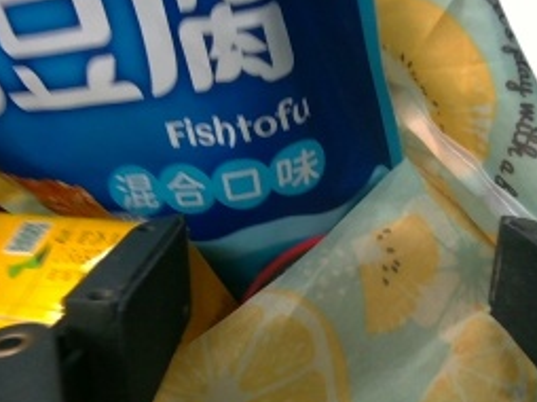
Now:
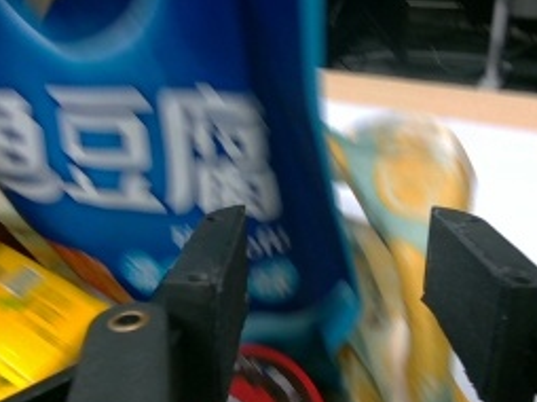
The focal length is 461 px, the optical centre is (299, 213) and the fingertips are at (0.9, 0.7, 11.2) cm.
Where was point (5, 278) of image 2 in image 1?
[2, 242]
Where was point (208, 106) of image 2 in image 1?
out of view
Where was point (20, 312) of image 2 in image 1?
[38, 268]
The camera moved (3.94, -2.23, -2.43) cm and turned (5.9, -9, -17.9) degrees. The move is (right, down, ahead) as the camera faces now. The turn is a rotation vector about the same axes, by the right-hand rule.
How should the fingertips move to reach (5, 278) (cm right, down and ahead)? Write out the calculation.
Match in image 1: (2, 242)
Lens distortion: small
Without the rotation = (2, 242) rotated by (-5.9, 9, 17.9) degrees = (92, 210)
Shift in x = 92 − 5 = 87 px
Pixels from centre = 92 − 299 = -207 px
Depth = (focal length × move right − pixels from centre × move ahead) ÷ shift = (461 × 3.94 − (-207) × (-2.43)) ÷ 87 = (1816.34 − 503.01) ÷ 87 = 1313.33 ÷ 87 = 15.1 cm
Right of the camera = (x − centre x) × depth ÷ focal length = (5 − 299) × 15.1 ÷ 461 = -9.6 cm
Down from the camera = (y − centre y) × depth ÷ focal length = (278 − 213) × 15.1 ÷ 461 = 2.1 cm
Offset = (right, down, depth) − fingertips = (-9.6, 2.1, 15.1) − (0.9, 0.7, 11.2) = (-10.5, 1.4, 3.9) cm
Is that point where the fingertips would close? no
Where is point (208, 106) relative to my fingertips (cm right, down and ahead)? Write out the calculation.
Match in image 1: out of view, so can't triangulate
Depth by eye ≈ 13.1 cm
Right of the camera = (x − centre x) × depth ÷ focal length = (208 − 299) × 13.1 ÷ 461 = -2.6 cm
Down from the camera = (y − centre y) × depth ÷ focal length = (106 − 213) × 13.1 ÷ 461 = -3.0 cm
Offset = (right, down, depth) − fingertips = (-2.6, -3.0, 13.1) − (0.9, 0.7, 11.2) = (-3.5, -3.7, 1.9) cm
Is that point where the fingertips would close? no
